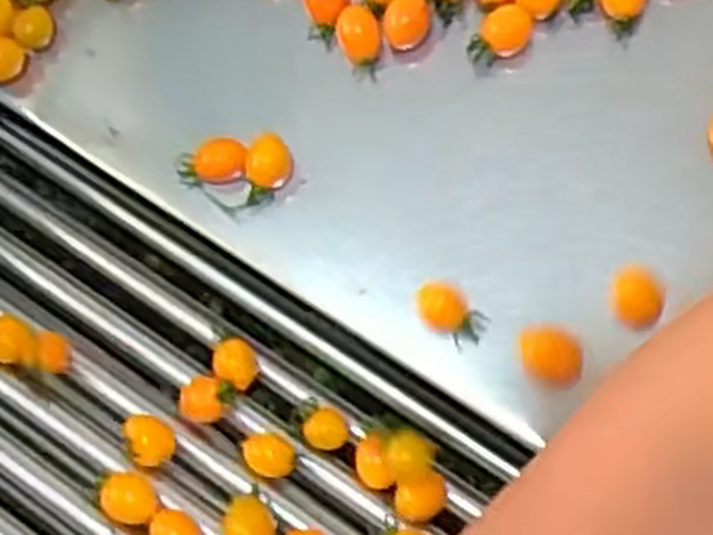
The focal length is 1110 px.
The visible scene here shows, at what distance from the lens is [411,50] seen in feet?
2.002

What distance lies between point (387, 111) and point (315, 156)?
1.87 inches

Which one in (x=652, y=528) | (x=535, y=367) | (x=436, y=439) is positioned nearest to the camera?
(x=652, y=528)

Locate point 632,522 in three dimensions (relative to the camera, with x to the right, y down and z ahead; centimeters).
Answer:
(7.0, 6.4, 27.6)

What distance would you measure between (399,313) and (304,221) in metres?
0.071

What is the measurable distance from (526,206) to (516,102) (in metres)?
0.060

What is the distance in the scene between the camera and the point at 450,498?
59.2 cm

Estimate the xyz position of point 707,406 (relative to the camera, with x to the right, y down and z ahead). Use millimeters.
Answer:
(83, 33, 258)

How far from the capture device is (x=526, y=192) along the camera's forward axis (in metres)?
0.584

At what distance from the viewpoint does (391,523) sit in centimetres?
58.0

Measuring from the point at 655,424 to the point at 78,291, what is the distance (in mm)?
445

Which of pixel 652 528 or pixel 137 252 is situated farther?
pixel 137 252

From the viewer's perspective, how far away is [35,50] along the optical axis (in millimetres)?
638

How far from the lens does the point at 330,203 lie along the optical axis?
0.598 meters

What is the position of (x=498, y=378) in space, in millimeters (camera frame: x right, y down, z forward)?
(75, 59, 581)

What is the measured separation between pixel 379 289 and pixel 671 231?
155 millimetres

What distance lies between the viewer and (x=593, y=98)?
1.960 feet

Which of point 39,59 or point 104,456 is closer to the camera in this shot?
point 104,456

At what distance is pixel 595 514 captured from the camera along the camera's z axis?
27.9 centimetres

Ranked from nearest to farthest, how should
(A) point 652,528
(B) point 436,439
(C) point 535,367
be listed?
1. (A) point 652,528
2. (C) point 535,367
3. (B) point 436,439

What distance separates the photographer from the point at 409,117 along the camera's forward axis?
0.609 metres

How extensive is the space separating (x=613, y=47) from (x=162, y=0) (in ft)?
0.823
